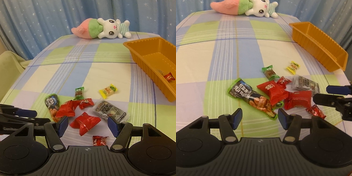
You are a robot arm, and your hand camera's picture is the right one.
<question>Depth estimate for the point at (280, 74), please.
A. 10.6 in
B. 4.5 in
C. 6.9 in
D. 3.0 in</question>
<answer>A.</answer>
<question>is the point at (286, 29) more distant from the lens than the long black-and-green packet located at (251, 98)
A. Yes
B. No</question>
<answer>A.</answer>
<question>Seen from the camera, which is farther off, the point at (256, 105) or the point at (205, 70)?
A. the point at (205, 70)
B. the point at (256, 105)</question>
<answer>A.</answer>
